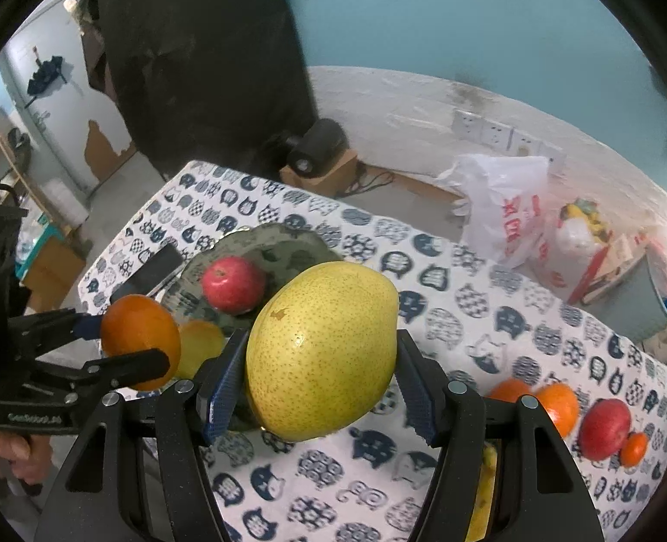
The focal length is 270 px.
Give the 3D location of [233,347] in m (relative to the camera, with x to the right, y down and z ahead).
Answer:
(-0.038, 0.030, 0.095)

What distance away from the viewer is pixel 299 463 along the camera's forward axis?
0.191 meters

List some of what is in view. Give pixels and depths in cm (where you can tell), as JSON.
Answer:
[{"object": "small orange", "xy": [634, 448]}, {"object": "plate", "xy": [289, 247], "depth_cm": 34.9}, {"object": "yellow fruit", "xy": [200, 345], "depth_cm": 23.5}, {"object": "red apple", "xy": [605, 429]}, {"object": "big yellow-green pear", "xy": [323, 351], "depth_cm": 7.9}]

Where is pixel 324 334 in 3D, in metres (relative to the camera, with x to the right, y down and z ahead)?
(-0.003, 0.020, 0.081)

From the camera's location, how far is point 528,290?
0.790 feet

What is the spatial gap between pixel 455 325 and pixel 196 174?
54.2 centimetres

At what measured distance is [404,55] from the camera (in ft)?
1.713

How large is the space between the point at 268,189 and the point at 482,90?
590 mm

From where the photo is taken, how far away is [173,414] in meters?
0.057

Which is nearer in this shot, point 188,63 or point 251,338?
point 251,338

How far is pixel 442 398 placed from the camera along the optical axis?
0.070 meters

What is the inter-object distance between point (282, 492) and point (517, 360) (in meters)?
0.262

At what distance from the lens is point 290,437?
8.4 cm

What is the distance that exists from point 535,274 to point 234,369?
82.1 cm

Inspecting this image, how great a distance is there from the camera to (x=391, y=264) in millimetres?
298

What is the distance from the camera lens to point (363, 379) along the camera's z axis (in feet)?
0.270

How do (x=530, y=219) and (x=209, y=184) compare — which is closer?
(x=209, y=184)

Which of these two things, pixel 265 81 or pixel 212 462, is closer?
pixel 212 462
